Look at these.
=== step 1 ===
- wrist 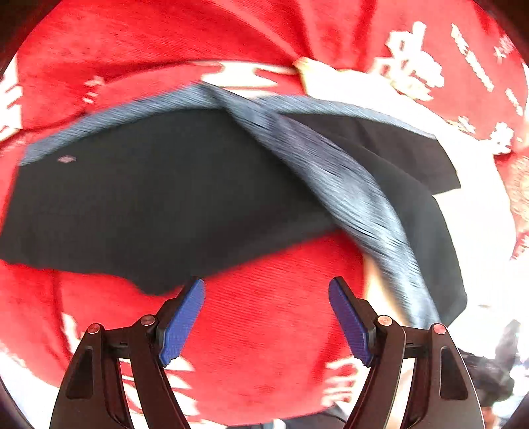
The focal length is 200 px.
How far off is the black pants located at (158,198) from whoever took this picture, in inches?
6.0
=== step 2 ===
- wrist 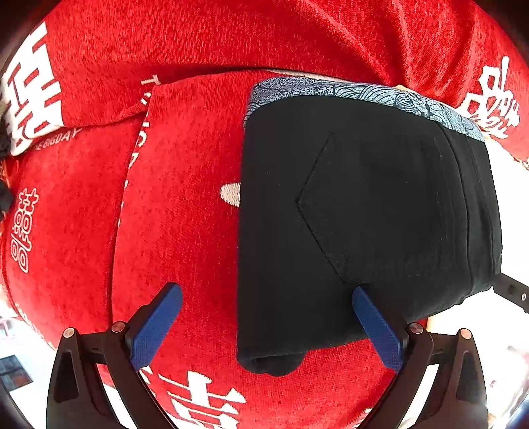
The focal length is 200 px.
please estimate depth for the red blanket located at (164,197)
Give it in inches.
7.6
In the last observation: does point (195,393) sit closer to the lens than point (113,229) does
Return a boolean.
True
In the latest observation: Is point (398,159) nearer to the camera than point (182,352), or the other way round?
point (398,159)
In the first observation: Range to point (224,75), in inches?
8.7
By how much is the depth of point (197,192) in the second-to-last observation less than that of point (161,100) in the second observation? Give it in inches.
1.9
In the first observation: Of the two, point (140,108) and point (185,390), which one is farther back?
point (140,108)
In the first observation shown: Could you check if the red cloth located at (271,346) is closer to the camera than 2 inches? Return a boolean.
False
